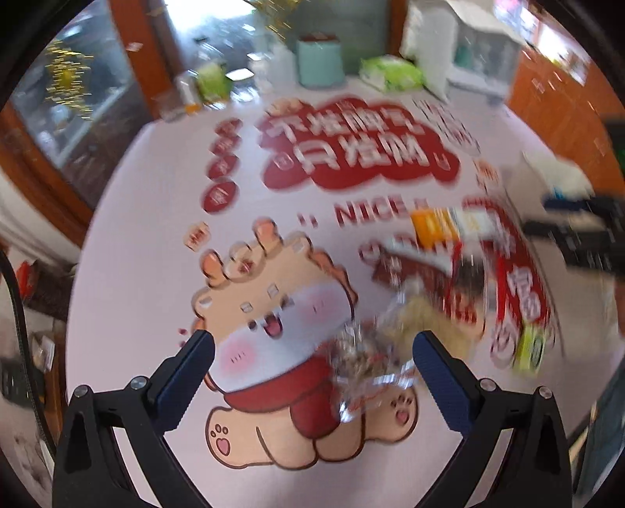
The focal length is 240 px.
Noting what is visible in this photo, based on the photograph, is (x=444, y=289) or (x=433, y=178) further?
(x=433, y=178)

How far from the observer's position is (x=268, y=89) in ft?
1.427

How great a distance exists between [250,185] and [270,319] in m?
0.182

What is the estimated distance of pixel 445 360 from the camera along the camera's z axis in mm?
78

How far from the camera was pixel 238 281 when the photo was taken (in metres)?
0.241

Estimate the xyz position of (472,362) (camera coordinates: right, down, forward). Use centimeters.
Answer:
(16.0, 9.7, 18.5)

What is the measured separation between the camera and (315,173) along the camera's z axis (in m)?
0.303

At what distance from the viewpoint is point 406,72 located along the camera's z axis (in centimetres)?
38.4

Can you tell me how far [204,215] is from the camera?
286 millimetres

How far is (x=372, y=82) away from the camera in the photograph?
0.426 metres

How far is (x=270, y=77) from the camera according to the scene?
1.332 ft

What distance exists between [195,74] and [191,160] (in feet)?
0.793

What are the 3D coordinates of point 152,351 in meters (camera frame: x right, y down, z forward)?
(-0.173, 0.095, 0.210)

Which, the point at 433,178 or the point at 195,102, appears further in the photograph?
the point at 195,102

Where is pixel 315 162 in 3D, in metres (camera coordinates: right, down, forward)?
(0.007, -0.142, 0.314)

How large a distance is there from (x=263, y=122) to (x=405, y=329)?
40.6 cm

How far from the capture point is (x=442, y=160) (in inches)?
12.21

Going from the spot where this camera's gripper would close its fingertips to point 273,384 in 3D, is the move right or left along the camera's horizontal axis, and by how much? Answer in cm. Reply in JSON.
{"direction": "left", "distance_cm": 3.3}

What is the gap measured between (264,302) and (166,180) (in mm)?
281

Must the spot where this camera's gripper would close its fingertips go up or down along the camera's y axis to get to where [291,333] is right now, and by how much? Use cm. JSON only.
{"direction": "down", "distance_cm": 2.9}

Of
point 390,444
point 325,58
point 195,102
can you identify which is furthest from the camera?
point 195,102

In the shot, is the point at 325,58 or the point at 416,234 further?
the point at 325,58

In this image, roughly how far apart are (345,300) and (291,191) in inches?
6.00

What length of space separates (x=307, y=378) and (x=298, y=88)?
1.852ft

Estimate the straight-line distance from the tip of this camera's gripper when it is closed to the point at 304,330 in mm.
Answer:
88

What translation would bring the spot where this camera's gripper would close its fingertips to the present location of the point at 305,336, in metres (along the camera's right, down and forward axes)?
(-0.005, 0.031, 0.082)

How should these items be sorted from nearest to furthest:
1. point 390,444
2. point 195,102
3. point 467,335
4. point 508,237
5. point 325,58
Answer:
point 390,444
point 467,335
point 508,237
point 325,58
point 195,102
